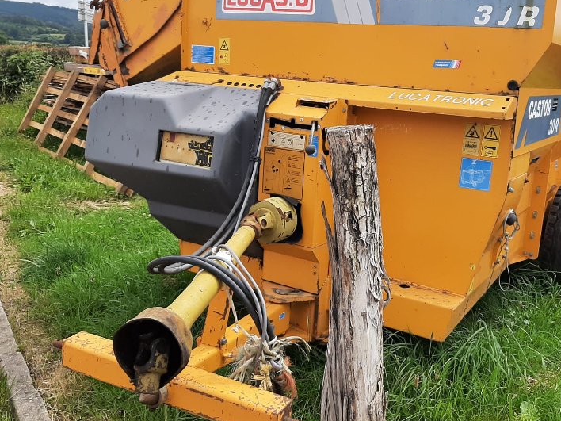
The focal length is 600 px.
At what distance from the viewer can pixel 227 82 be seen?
10.4 feet

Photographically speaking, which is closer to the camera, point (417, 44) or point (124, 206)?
point (417, 44)

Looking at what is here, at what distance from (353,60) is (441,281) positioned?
3.74 feet

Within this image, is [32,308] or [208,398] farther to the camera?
[32,308]

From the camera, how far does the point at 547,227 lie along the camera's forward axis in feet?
12.4

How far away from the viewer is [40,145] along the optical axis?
8.14 meters

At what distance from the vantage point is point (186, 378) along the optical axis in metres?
2.14

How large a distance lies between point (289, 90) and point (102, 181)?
14.7 ft

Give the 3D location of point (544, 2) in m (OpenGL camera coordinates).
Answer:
(1.11, 0.87, -2.44)

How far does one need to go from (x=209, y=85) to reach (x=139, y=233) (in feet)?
7.66

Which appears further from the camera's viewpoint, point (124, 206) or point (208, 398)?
point (124, 206)

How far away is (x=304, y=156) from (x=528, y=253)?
1781mm

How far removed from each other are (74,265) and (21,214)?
1.56 m

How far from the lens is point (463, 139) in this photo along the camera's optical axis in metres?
2.61

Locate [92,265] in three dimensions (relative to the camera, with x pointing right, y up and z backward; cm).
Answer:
(-131, -38, -433)

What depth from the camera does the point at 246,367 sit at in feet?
7.14

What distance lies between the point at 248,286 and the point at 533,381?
1.66 metres

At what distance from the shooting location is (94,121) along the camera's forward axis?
3.06 metres

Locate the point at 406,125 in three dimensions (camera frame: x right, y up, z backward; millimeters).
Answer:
(574, 387, -2713)

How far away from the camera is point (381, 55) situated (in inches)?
111

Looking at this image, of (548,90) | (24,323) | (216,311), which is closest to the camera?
(216,311)

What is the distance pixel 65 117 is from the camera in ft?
26.7

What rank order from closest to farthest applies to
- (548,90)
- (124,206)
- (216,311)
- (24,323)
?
(216,311), (548,90), (24,323), (124,206)
